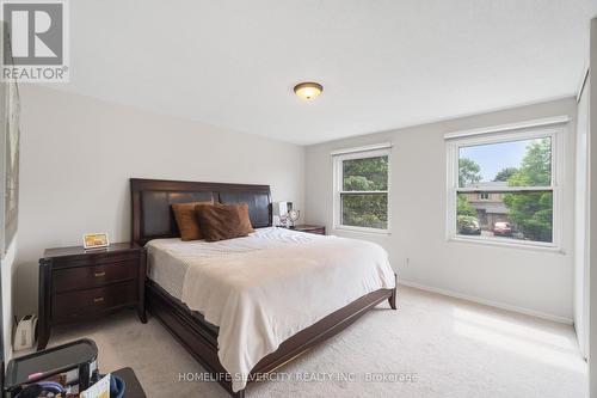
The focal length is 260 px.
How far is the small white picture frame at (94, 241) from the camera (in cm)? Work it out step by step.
Edges: (82, 241), (109, 239)
Actual size ≈ 26.7 cm
Apparent size = sqrt((109 - 82)^2 + (241 - 239)^2) = 27 px
Depth = focal length * actual size / apparent size = 260 * 26.7 / 27 = 257.1 cm
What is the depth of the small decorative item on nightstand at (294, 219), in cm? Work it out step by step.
Edges: (292, 209), (292, 227)
Actual size ≈ 33.9 cm
Apparent size = 227 - 209 = 18 px
Depth = focal length * actual size / apparent size = 260 * 33.9 / 18 = 489.7 cm
